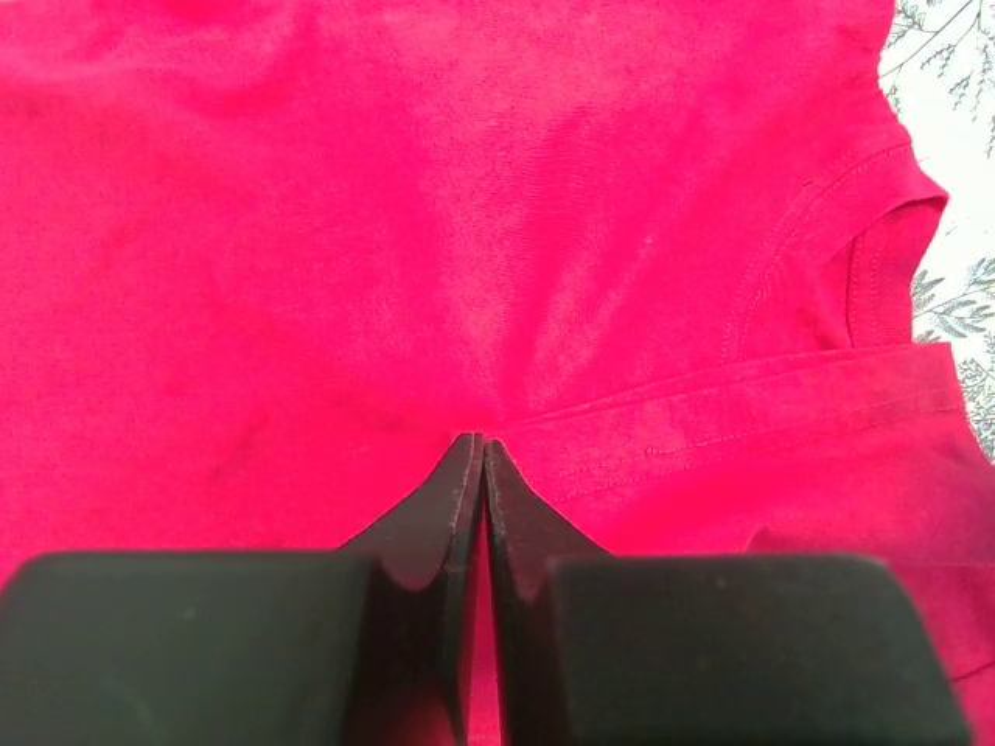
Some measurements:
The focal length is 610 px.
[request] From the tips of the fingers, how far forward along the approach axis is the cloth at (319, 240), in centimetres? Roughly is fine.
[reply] Approximately 6 cm
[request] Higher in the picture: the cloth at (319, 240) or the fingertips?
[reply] The cloth at (319, 240)
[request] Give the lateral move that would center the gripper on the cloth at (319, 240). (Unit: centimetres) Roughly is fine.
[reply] 5 cm to the left
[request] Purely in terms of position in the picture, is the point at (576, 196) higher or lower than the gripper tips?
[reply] Higher
